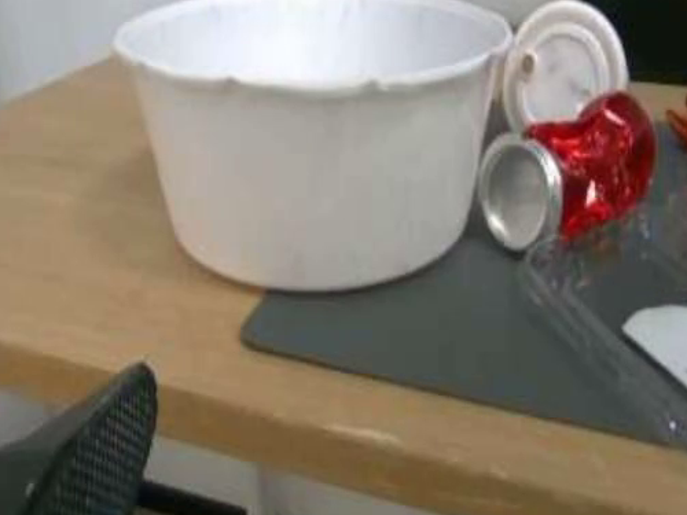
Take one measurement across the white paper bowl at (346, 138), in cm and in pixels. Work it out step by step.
True size ≈ 17.8 cm
Edges: (149, 138), (482, 138)
Size in the image = 482 - 149 = 333 px
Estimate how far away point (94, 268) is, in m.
0.39
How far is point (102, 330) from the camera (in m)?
0.34
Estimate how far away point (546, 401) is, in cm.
29.1
